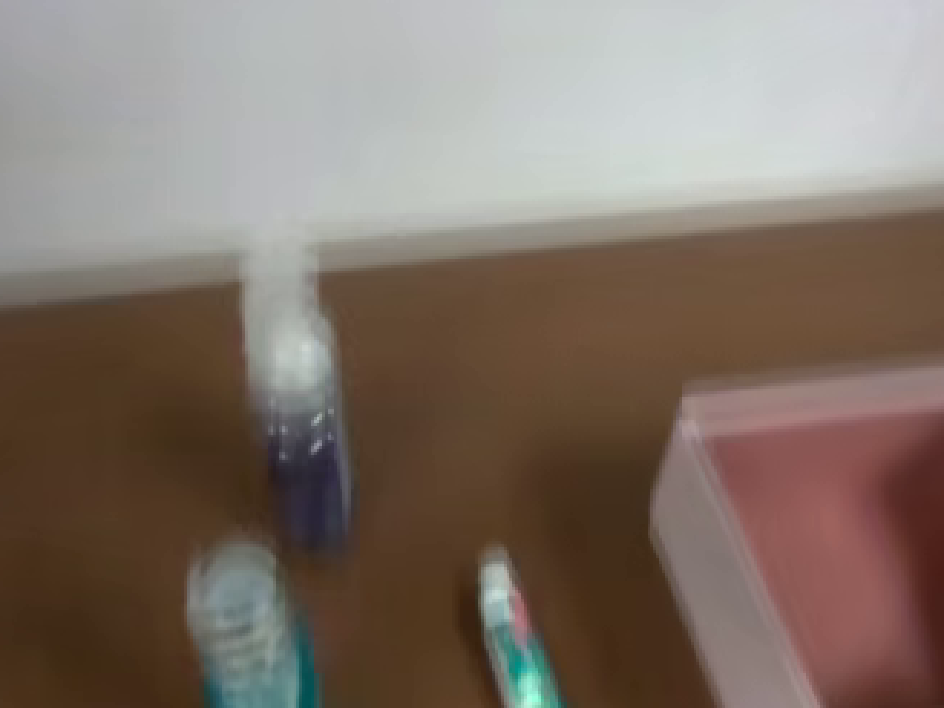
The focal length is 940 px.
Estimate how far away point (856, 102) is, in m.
0.706
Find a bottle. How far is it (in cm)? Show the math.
Pixel: (297, 395)
Edge pixels: (251, 402), (340, 390)
Size in the image = sqrt((340 - 251)^2 + (402 - 390)^2) = 90 px
True size ≈ 4.2 cm
Distance = focal length * true size / size in the image = 940 * 4.2 / 90 = 43.9 cm
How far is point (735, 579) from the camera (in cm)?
43.3
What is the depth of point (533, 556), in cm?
52.0
